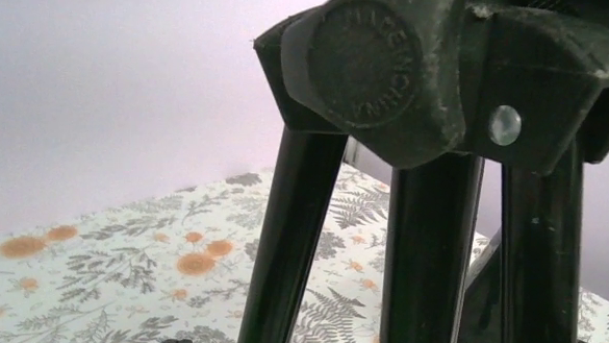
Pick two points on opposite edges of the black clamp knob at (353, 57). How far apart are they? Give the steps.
Actual span ~ 2.7 cm
Edges: (281, 55), (458, 62)
Span in pixels = sqrt((458 - 281)**2 + (62 - 55)**2) = 177 px
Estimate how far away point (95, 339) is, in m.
0.394
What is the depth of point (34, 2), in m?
0.423
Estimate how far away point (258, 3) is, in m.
0.608
